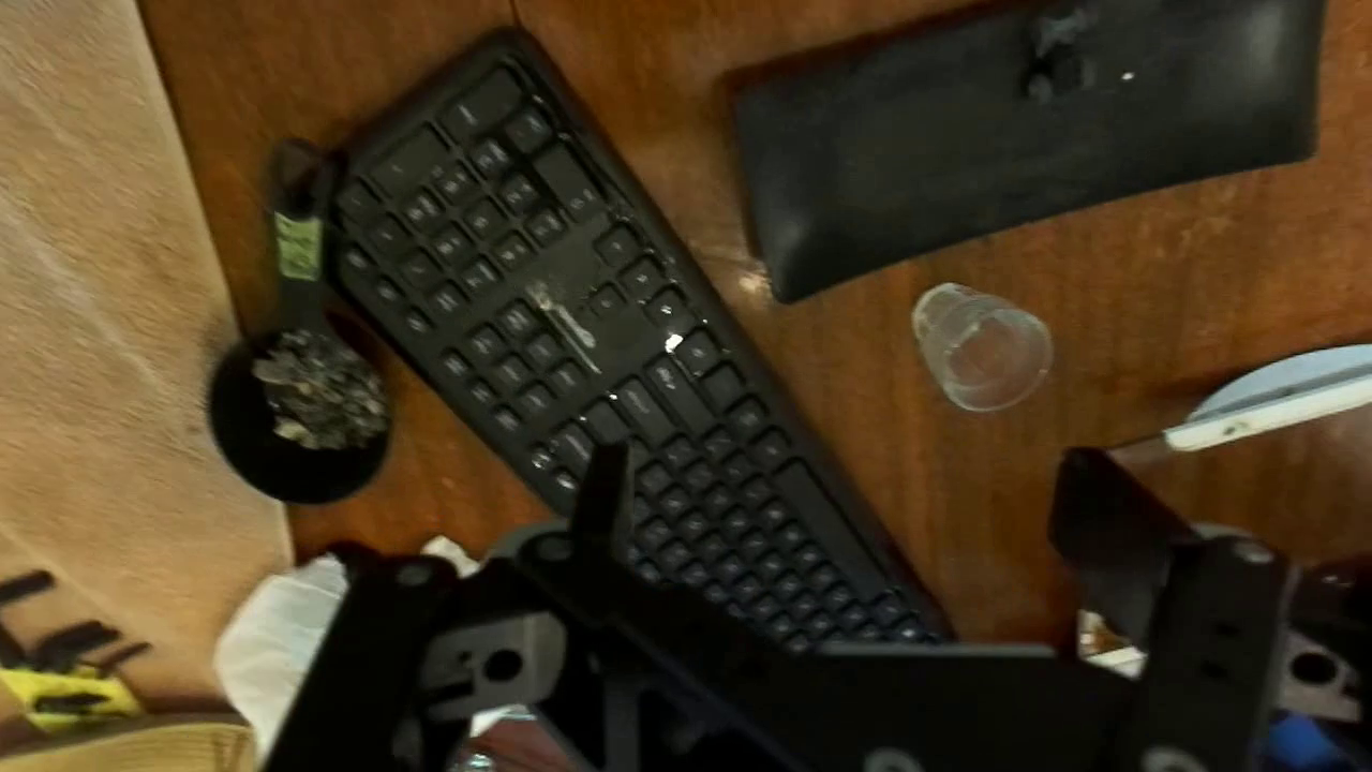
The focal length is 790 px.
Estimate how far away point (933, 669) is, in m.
0.094
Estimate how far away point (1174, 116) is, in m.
0.360
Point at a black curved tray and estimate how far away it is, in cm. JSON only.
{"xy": [911, 160], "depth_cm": 35.1}
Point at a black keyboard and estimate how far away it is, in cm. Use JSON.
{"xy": [644, 430], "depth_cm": 40.4}
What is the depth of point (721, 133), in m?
0.363
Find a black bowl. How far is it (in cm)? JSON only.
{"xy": [241, 430], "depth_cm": 37.4}
